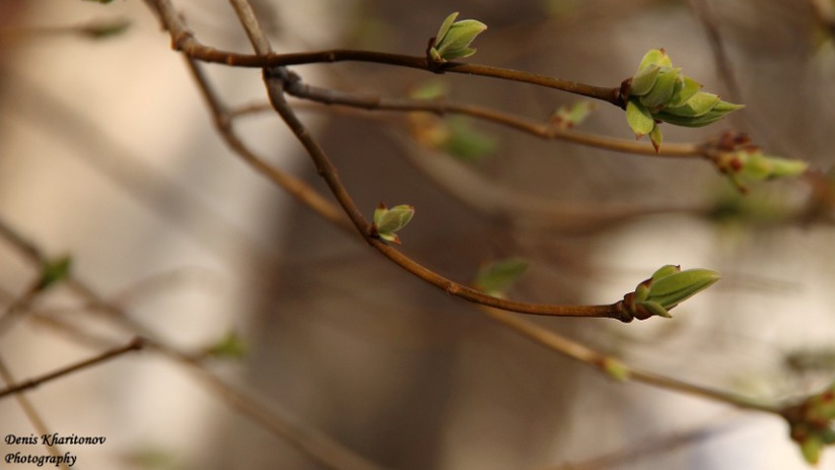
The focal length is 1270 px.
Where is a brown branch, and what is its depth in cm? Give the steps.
Location: (489, 117)
Opposite edges: (285, 86), (705, 156)
Size in the image = √((705 - 285)² + (156 - 86)²) = 426 px
Actual size ≈ 9.1 cm
Depth = focal length × actual size / size in the image = 1270 × 9.1 / 426 = 27.1 cm
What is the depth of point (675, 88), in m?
0.221
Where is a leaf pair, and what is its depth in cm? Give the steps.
Location: (669, 98)
Opposite edges: (626, 87), (739, 109)
Size in the image = √((739 - 626)² + (109 - 87)²) = 115 px
Actual size ≈ 2.0 cm
Depth = focal length × actual size / size in the image = 1270 × 2.0 / 115 = 22.1 cm
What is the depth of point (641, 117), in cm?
22.0
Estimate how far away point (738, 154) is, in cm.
27.9
